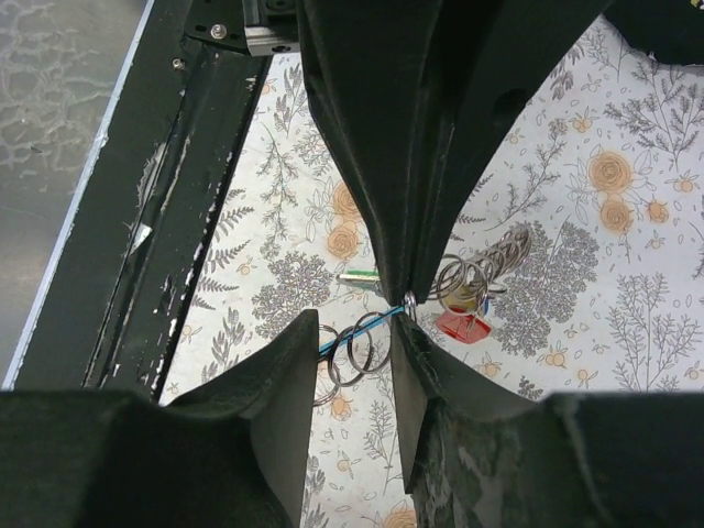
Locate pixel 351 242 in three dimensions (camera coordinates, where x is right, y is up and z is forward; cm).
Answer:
(-0.4, 2.4, 38.8)

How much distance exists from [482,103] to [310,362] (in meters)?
0.08

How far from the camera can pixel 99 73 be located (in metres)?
0.41

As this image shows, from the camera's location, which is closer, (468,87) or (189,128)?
(468,87)

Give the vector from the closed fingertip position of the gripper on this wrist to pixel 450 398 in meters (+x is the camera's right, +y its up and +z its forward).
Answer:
(0.017, -0.004, -0.074)

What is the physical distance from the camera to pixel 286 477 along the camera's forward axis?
85 millimetres

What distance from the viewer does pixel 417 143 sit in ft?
0.33

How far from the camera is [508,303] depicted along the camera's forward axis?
1.245ft

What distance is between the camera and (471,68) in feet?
0.26

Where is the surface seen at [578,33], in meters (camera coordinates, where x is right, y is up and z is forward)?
(0.039, 0.041, 0.075)

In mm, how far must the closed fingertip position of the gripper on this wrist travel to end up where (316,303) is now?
234

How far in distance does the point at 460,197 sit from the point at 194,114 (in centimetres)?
36.4

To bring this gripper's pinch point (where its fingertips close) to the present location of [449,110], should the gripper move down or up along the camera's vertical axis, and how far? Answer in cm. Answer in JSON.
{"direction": "up", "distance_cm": 5.2}

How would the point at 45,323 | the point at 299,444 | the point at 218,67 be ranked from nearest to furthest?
the point at 299,444 < the point at 45,323 < the point at 218,67

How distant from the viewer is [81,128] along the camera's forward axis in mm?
401

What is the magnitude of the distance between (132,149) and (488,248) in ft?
1.11

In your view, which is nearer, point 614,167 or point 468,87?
point 468,87

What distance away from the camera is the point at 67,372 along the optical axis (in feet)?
1.21

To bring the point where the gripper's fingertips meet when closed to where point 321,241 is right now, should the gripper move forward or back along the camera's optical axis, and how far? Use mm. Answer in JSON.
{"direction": "forward", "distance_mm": 239}

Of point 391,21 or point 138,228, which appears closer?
point 391,21

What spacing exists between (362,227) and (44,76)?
339 mm

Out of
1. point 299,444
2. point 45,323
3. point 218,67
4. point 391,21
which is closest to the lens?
point 391,21

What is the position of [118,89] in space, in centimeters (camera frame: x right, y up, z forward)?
(-22.7, 17.1, 40.6)

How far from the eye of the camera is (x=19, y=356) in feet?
1.22

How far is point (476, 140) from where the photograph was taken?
9.7cm

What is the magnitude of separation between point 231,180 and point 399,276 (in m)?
0.30

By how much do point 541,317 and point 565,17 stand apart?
343 mm
